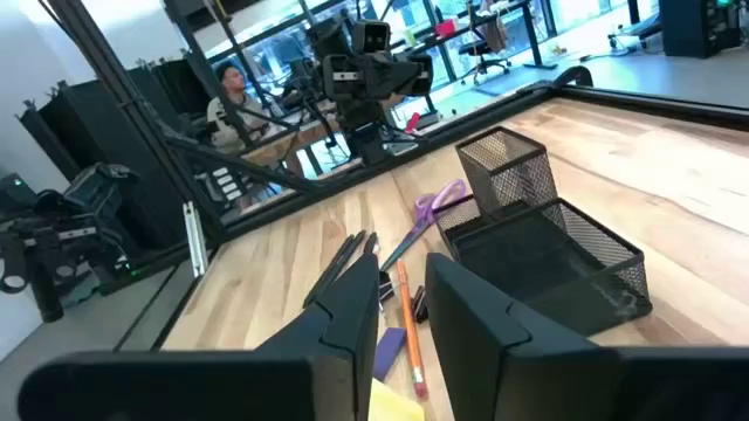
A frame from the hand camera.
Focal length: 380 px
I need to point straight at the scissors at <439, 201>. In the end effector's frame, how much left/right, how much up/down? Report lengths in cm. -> 8.1 cm to the right, 12.1 cm down
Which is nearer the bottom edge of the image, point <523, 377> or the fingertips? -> point <523, 377>
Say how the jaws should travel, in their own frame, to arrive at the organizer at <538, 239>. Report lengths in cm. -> 13.8 cm to the right, 8.9 cm down, 21.6 cm forward
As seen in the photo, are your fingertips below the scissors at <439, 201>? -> yes
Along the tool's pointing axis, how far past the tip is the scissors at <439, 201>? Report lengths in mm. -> approx. 407 mm
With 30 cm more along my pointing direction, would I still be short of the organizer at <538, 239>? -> no
